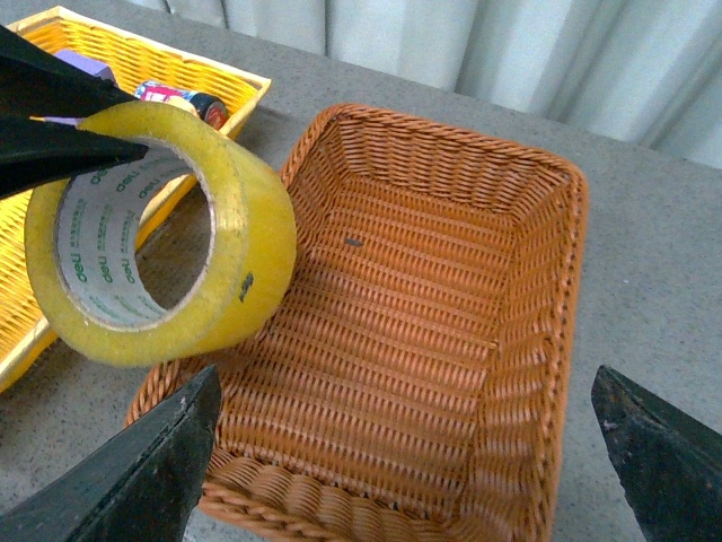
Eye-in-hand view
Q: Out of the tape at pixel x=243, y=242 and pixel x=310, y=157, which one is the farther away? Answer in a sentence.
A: Pixel x=310, y=157 is further away.
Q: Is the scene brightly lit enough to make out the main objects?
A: Yes, the lighting is good enough to see the main objects clearly.
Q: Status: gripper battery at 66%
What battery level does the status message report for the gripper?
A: The gripper battery is at 66%.
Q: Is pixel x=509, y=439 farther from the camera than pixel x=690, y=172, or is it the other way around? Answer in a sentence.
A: That's pixel x=690, y=172.
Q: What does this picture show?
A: A dark gripper holds a roll of yellowish tape near an empty brown woven basket on a grey surface, with a yellow container holding some items at the left.
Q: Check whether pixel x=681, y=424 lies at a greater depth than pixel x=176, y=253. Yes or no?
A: no
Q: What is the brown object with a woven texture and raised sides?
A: A basket
